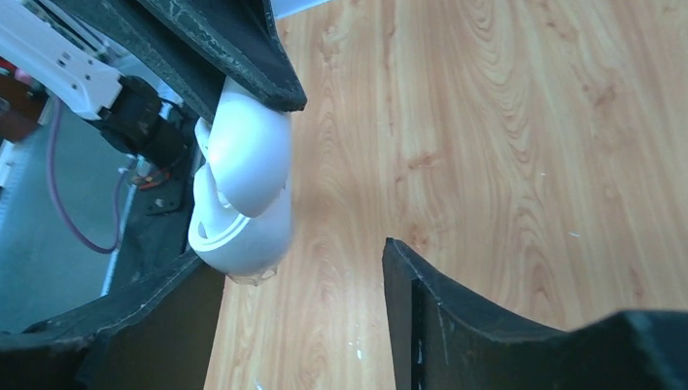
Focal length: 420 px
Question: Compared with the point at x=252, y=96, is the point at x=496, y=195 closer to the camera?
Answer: no

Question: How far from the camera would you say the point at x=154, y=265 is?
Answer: 54.0 cm

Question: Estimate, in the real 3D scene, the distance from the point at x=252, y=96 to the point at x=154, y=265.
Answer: 50.3 cm

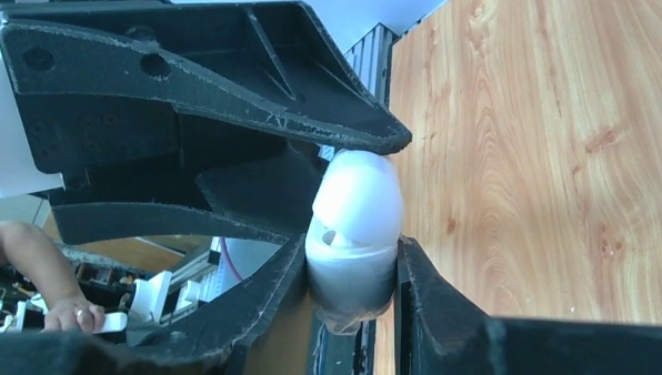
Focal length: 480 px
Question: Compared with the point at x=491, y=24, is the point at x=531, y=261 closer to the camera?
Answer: yes

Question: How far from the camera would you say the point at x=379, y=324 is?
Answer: 52.9 cm

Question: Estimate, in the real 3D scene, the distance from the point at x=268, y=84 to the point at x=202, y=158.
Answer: 5.5 cm

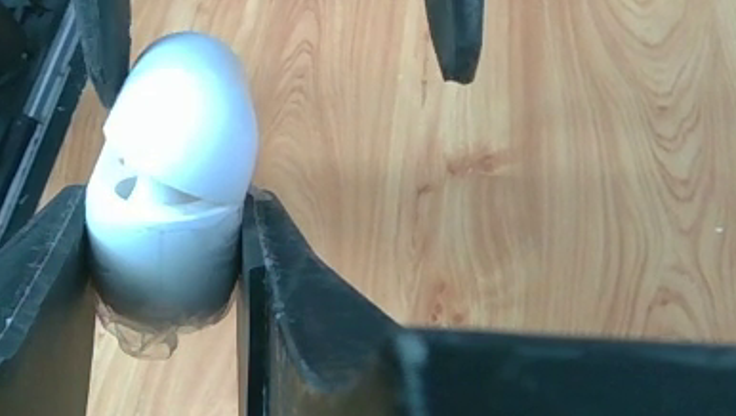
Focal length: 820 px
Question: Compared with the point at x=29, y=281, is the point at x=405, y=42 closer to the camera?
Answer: no

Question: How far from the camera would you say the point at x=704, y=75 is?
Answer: 47.8 cm

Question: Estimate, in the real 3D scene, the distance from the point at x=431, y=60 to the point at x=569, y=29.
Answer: 8.1 cm

